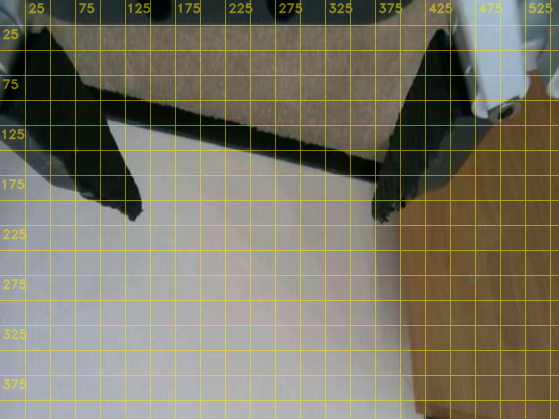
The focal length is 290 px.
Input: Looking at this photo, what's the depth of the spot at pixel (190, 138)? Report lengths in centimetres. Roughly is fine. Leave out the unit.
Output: 62
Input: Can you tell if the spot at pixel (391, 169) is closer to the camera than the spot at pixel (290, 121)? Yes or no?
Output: yes
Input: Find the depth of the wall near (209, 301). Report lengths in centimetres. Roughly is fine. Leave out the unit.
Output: 54
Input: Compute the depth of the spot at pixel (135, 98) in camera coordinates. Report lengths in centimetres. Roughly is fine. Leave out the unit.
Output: 61
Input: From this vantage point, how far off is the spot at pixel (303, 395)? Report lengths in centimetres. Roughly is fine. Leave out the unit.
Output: 53
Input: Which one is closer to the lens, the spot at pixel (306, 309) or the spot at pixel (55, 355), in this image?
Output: spot at pixel (55, 355)
